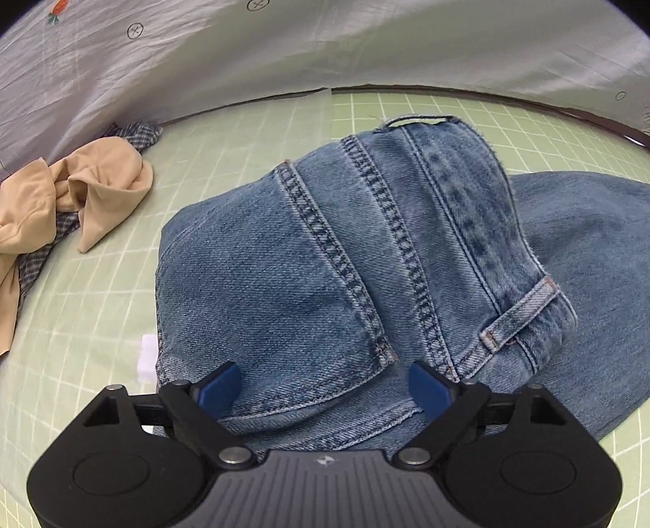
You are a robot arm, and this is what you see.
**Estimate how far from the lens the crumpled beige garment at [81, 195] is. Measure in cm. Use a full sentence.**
From where the picture was taken, the crumpled beige garment at [81, 195] is about 27.0 centimeters away.

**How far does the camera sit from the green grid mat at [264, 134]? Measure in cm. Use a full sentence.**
Relative to the camera, the green grid mat at [264, 134] sits at a depth of 33.3 centimeters.

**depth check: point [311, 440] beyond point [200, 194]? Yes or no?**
no

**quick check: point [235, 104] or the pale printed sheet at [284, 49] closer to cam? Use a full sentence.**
Between point [235, 104] and the pale printed sheet at [284, 49], the one more in the foreground is the pale printed sheet at [284, 49].

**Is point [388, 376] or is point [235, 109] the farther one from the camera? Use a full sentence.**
Of point [388, 376] and point [235, 109], the more remote from the camera is point [235, 109].

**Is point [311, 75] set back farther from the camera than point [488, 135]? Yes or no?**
yes

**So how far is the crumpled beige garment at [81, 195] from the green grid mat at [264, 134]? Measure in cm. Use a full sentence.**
The distance separating the crumpled beige garment at [81, 195] and the green grid mat at [264, 134] is roughly 24.4 centimeters.

